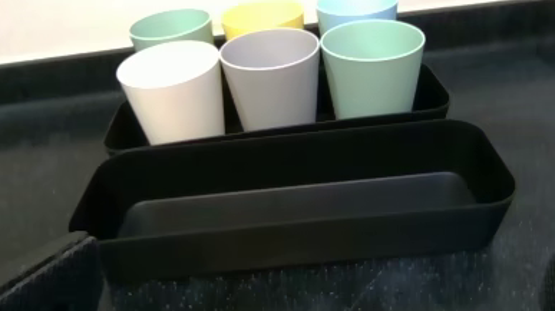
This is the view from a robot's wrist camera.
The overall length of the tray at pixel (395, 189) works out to 26.6 centimeters.
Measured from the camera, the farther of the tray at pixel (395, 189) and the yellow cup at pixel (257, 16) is the yellow cup.
